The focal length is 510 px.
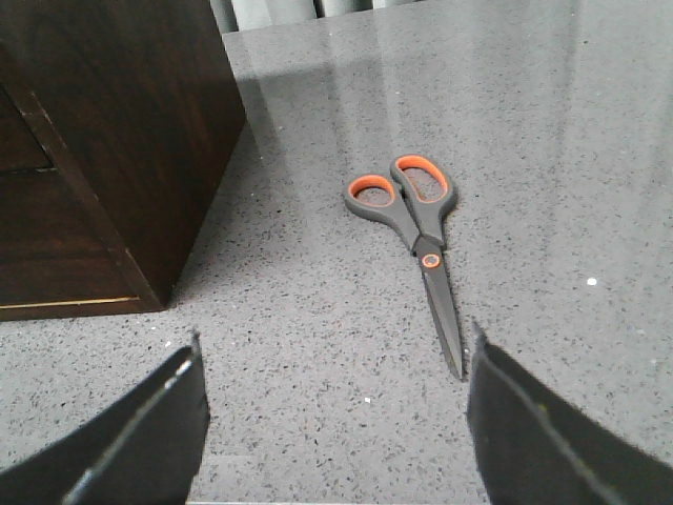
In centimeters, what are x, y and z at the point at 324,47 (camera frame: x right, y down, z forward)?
(-2.0, -23.9, 63.8)

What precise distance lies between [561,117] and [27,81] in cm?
38.0

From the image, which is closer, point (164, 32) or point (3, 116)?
point (3, 116)

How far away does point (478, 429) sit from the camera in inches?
4.21

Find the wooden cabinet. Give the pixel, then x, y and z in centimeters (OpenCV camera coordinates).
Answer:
(106, 138), at (-13.1, -5.8, 29.0)

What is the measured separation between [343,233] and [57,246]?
18.2 cm

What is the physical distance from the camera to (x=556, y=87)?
46.6cm

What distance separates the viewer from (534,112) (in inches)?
17.43

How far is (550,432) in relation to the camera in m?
0.078

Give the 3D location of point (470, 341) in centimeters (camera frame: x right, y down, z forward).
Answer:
(7.2, 5.5, 28.4)

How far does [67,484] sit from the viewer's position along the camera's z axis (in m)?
0.066

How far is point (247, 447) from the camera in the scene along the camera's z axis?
0.262m

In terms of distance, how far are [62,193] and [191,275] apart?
0.111 m

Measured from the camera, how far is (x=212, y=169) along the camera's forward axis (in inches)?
17.16

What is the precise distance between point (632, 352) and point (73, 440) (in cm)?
26.4

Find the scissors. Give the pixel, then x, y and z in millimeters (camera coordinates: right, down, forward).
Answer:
(415, 237), at (50, -3, 340)

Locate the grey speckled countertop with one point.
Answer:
(317, 315)

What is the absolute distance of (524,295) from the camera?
30.1 centimetres

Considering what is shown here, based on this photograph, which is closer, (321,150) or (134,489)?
(134,489)

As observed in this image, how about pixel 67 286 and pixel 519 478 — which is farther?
pixel 67 286
